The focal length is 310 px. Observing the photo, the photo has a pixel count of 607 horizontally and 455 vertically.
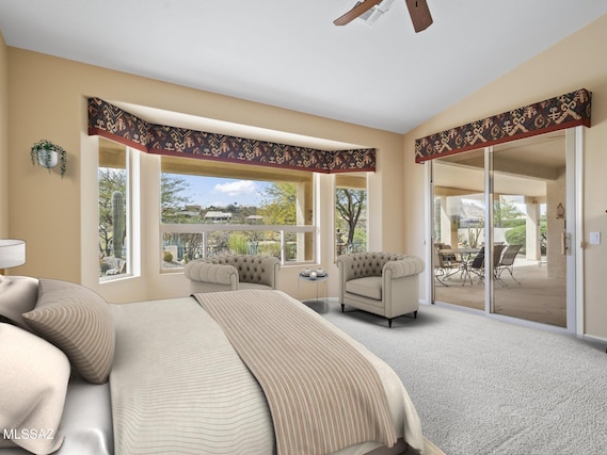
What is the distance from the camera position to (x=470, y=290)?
4458mm

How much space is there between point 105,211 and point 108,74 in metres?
1.52

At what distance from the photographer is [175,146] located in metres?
4.24

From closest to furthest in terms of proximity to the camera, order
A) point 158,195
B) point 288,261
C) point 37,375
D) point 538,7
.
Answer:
point 37,375 → point 538,7 → point 158,195 → point 288,261

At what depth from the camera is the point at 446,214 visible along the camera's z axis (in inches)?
188

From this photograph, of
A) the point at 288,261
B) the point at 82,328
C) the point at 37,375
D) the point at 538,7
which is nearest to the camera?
the point at 37,375

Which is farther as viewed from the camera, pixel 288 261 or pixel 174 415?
pixel 288 261

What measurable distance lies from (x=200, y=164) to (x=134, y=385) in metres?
4.00

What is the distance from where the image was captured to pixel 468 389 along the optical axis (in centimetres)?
224

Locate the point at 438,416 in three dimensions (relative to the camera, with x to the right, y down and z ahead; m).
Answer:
(0.85, 1.18, 1.93)

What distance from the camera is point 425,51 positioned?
11.3 feet

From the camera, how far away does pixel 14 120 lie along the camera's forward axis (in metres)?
2.88

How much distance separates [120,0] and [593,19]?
4634 mm

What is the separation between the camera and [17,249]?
6.55 ft

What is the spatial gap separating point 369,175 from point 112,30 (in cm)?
394

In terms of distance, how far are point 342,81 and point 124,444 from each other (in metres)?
3.99

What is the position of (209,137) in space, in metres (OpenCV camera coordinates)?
(-1.35, -1.29, 4.43)

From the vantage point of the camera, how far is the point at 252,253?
4.96 meters

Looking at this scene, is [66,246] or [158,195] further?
[158,195]

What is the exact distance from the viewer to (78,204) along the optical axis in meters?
3.09

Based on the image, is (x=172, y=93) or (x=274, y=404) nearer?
(x=274, y=404)

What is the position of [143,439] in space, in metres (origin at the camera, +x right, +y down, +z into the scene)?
(-0.47, 0.62, 0.90)

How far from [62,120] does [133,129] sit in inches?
31.4
